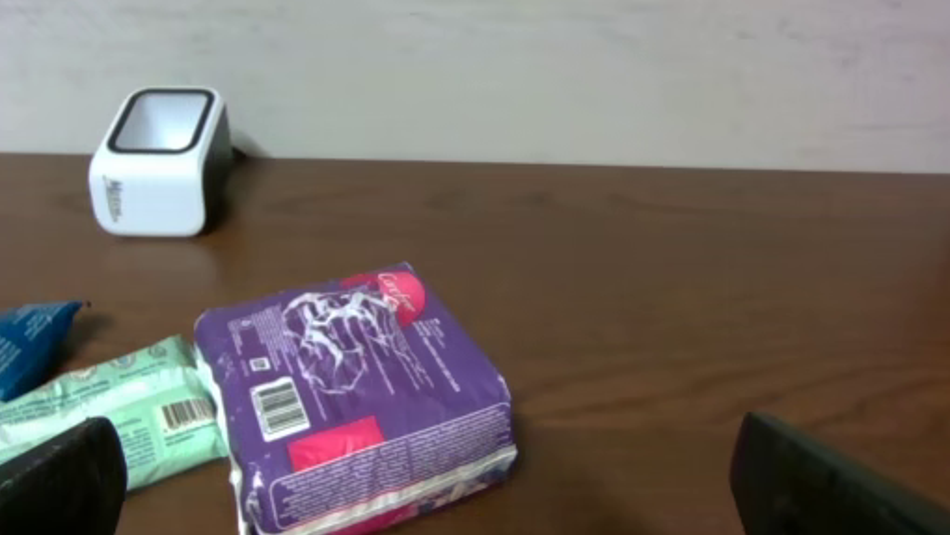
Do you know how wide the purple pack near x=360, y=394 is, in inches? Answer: 4.7 inches
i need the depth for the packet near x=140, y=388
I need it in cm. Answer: It's about 29.0 centimeters away.
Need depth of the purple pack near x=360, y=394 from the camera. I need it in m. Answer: 0.257 meters.
